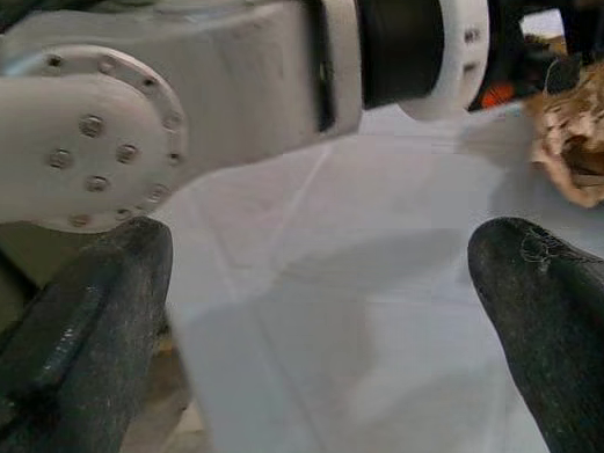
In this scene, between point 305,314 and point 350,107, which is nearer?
point 350,107

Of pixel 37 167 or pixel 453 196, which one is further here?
pixel 453 196

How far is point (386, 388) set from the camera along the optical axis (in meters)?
0.178

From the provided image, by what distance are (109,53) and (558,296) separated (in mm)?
108

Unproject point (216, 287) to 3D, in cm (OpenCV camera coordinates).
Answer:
(-4.1, 3.0, 22.7)

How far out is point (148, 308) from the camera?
89 millimetres

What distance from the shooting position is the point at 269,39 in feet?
0.400

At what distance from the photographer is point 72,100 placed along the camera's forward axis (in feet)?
0.368

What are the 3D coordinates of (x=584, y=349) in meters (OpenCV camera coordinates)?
(0.040, 0.017, 0.070)

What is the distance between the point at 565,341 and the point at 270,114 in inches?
3.65

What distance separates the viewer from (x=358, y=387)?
7.08 inches

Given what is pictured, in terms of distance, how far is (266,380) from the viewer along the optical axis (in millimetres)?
186

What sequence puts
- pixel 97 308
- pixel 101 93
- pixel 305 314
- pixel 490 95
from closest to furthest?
pixel 97 308, pixel 101 93, pixel 490 95, pixel 305 314

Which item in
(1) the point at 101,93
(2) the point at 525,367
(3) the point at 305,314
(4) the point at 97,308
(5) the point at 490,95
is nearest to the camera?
(4) the point at 97,308

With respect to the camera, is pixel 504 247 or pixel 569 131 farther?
pixel 569 131

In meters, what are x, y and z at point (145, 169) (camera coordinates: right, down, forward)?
(-0.043, -0.015, 0.127)

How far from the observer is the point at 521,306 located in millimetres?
85

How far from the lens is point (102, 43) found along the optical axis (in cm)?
11.1

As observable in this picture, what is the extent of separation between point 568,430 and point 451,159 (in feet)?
0.714

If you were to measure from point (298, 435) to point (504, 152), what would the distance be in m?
0.194

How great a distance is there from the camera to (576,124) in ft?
0.810

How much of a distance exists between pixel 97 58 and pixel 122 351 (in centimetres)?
7.5

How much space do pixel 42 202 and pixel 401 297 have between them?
0.480 feet
